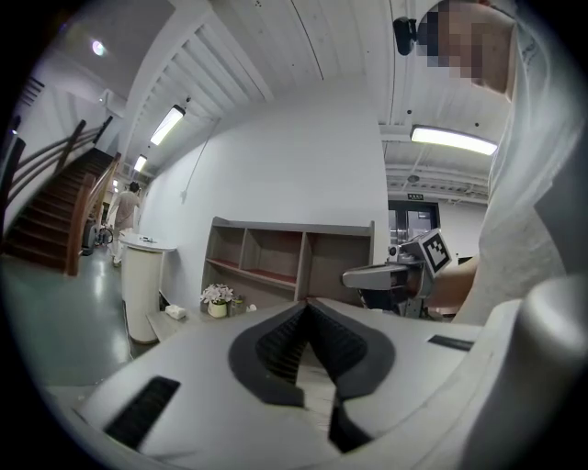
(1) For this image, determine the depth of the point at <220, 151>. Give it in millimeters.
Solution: 1224 millimeters.
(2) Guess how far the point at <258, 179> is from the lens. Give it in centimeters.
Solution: 88.9 centimeters.
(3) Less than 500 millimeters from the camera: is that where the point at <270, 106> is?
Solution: No.
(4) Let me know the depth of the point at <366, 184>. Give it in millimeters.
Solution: 609 millimeters.
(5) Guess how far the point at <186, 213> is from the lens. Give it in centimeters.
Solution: 120.5 centimeters.
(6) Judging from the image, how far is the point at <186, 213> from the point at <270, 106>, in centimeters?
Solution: 139.0 centimeters.
